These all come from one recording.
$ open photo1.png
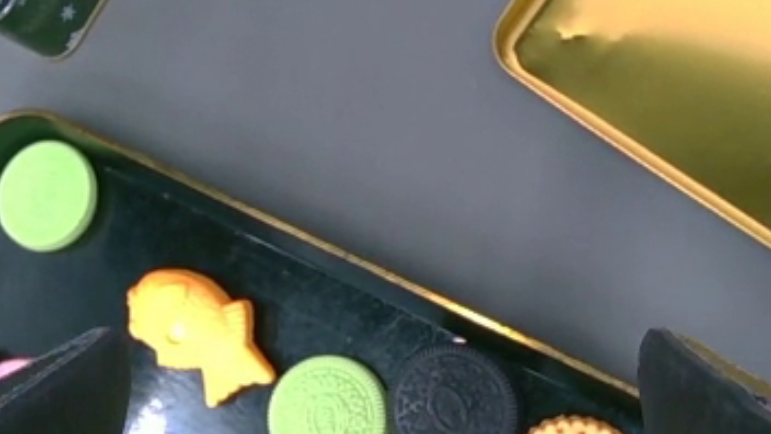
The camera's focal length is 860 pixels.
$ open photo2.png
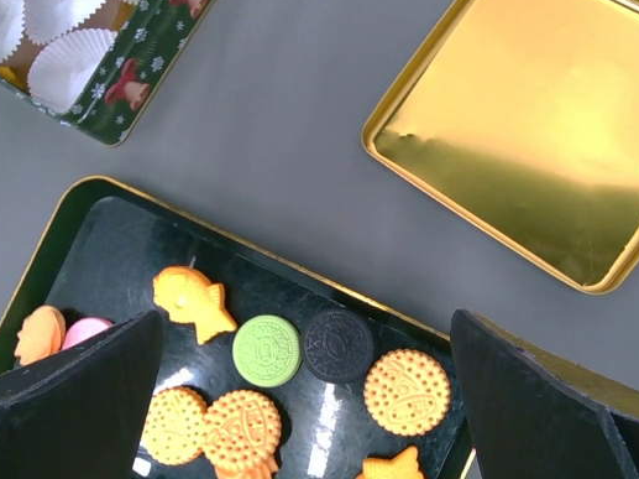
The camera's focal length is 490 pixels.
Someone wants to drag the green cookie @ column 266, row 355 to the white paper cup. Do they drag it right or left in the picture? left
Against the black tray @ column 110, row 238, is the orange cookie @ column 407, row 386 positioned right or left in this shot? right
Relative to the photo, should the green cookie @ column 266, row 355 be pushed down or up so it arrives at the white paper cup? up
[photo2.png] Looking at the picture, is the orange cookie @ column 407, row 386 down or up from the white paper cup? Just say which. down
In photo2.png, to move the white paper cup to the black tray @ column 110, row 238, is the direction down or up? down
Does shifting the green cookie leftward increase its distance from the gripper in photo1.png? yes
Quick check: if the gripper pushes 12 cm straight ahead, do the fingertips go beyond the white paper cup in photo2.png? no
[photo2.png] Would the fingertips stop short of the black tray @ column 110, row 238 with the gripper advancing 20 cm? no
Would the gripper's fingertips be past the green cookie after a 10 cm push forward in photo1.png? yes
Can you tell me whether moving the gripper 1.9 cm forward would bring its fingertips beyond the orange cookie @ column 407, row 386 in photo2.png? no
